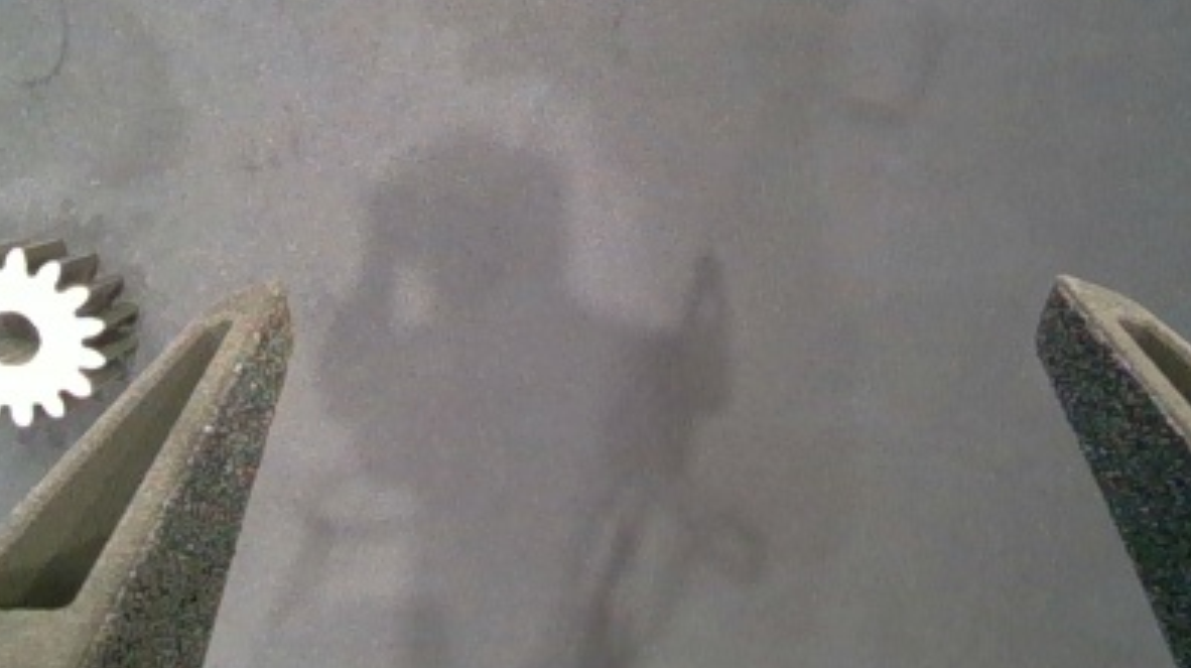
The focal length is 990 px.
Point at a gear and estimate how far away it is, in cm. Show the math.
Location: (28, 334)
Endpoints: (9, 247), (46, 415)
Apparent size = √((46 - 9)² + (415 - 247)²) = 172 px
Actual size ≈ 4.8 cm
Distance = focal length · actual size / apparent size = 990 · 4.8 / 172 = 27.6 cm
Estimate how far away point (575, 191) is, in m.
0.314
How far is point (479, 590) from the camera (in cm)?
33.7
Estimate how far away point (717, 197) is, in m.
0.319
